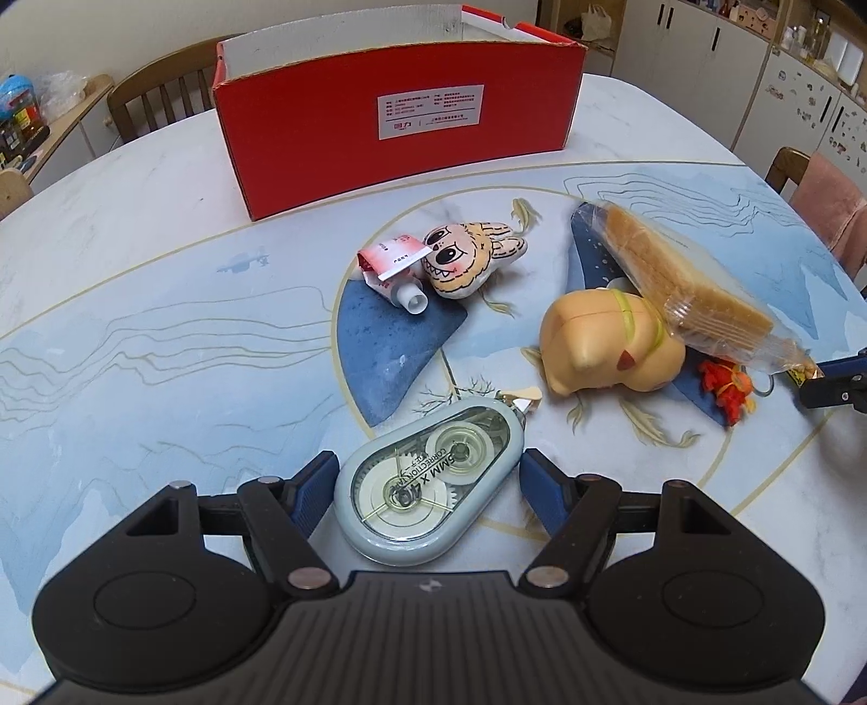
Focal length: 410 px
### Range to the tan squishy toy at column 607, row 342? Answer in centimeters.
Close to 16.1 cm.

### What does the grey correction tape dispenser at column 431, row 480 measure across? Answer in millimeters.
About 45 mm across.

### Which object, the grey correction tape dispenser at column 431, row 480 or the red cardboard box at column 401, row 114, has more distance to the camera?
The red cardboard box is deeper.

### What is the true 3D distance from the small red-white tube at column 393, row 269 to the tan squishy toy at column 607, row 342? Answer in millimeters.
Around 108 mm.

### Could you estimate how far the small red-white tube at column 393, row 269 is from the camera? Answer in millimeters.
It's 199 mm away.

